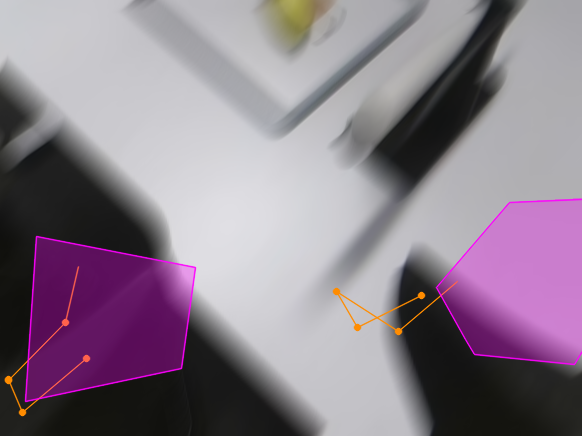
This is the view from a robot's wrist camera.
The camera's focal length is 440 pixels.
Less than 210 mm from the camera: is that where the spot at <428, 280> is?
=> yes
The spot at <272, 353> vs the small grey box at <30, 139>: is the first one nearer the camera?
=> yes
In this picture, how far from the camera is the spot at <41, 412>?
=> 59 mm
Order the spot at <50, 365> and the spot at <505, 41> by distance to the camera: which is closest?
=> the spot at <50, 365>
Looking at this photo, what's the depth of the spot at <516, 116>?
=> 422 mm
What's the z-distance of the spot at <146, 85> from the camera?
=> 384 mm
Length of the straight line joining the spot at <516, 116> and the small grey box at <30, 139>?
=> 1139 mm
